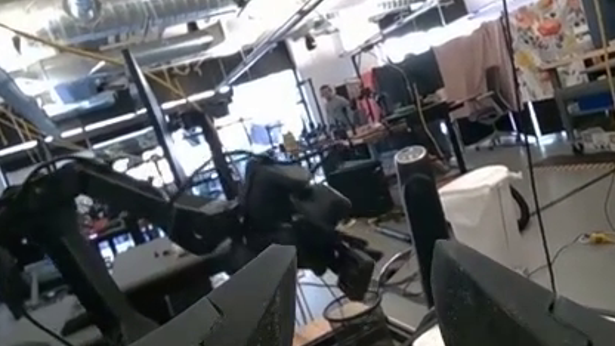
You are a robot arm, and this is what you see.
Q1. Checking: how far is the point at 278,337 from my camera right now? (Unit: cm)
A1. 9 cm.

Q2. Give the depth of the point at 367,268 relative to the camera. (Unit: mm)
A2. 582 mm.

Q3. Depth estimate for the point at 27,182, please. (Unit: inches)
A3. 25 in.

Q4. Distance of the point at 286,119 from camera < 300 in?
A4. Yes.

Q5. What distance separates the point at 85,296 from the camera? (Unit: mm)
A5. 642 mm.

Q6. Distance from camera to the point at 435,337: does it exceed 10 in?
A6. Yes.

